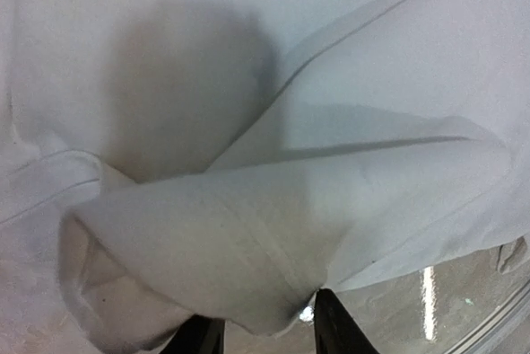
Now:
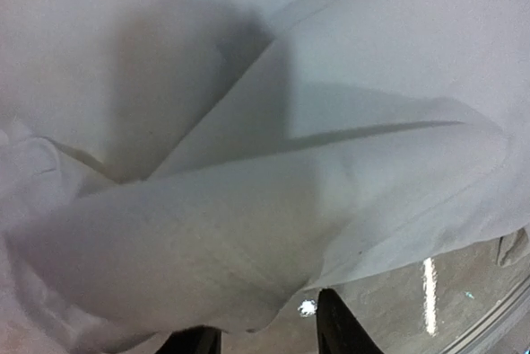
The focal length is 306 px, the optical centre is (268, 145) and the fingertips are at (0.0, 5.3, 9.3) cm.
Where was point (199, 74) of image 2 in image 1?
[235, 98]
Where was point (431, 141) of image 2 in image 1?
[441, 154]
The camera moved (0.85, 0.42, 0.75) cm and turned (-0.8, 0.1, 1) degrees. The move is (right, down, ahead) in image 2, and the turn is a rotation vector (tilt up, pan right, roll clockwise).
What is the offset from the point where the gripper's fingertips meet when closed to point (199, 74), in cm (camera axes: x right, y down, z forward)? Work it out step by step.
In image 1: (235, 98)
Lens distortion: small
Corrected for the turn = (235, 98) rotated by (0.8, -0.1, -1) degrees = (234, 94)
Parallax in x = 234 - 199 = 35 px
Pixels from centre = 234 - 268 = -34 px
Depth = (focal length × move right - pixels from centre × move ahead) / parallax = (306 × 0.85 - (-34) × 0.75) / 35 = (260.1 - (-25.5)) / 35 = 285.6 / 35 = 8.2 cm
Right of the camera = (x - centre x) × depth / focal length = (199 - 268) × 8.2 / 306 = -1.8 cm
Down from the camera = (y - centre y) × depth / focal length = (74 - 145) × 8.2 / 306 = -1.9 cm
From the fingertips = (right, down, depth) - fingertips = (-1.8, -1.9, 8.2) - (0.0, 5.3, 9.3) = (-1.8, -7.2, -1.1) cm
Would the fingertips close on that exact spot? no
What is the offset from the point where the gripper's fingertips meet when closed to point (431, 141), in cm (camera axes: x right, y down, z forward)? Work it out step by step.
In image 1: (441, 154)
Lens distortion: too large to triangulate
Estimated depth ≈ 10.2 cm
Right of the camera ≈ 6.0 cm
Down from the camera ≈ -0.2 cm
From the fingertips = (right, down, depth) - fingertips = (6.0, -0.2, 10.2) - (0.0, 5.3, 9.3) = (6.0, -5.5, 0.9) cm
Would the fingertips close on that exact spot? no
